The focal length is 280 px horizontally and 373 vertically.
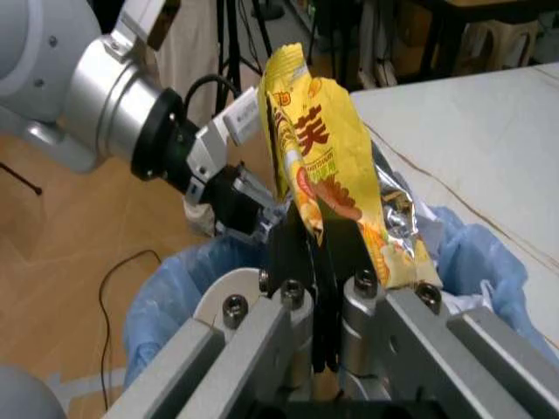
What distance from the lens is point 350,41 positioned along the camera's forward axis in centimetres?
193.6

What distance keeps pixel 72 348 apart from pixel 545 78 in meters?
1.532

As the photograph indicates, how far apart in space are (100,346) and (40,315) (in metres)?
0.322

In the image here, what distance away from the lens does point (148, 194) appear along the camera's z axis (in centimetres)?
157.0

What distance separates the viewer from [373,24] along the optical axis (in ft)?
5.809

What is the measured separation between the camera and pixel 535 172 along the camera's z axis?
1.230ft

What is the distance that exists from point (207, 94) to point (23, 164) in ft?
5.182

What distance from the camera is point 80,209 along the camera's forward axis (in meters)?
1.525

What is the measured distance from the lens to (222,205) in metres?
0.258

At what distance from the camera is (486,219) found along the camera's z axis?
1.081 ft

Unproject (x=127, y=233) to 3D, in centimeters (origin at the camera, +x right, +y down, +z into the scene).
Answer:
(-74.1, 8.4, 141.2)

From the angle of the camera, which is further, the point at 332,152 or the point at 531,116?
the point at 531,116

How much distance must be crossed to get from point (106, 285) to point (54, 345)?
239mm

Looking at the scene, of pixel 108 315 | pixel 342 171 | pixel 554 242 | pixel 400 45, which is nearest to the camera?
pixel 342 171

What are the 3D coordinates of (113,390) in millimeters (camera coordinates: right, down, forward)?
(-579, 479, 998)

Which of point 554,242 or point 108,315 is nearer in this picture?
point 554,242

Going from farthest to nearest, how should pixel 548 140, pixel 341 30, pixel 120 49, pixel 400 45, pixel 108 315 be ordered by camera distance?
pixel 400 45 > pixel 341 30 > pixel 108 315 > pixel 548 140 > pixel 120 49

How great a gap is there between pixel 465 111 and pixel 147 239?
52.66 inches

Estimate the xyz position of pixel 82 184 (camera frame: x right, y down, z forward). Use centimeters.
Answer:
(-112.5, -11.6, 163.5)

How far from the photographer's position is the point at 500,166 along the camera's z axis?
1.261 ft

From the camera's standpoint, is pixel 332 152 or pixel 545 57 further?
pixel 545 57

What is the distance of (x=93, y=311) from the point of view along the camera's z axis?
1176 millimetres

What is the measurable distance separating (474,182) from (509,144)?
0.351ft
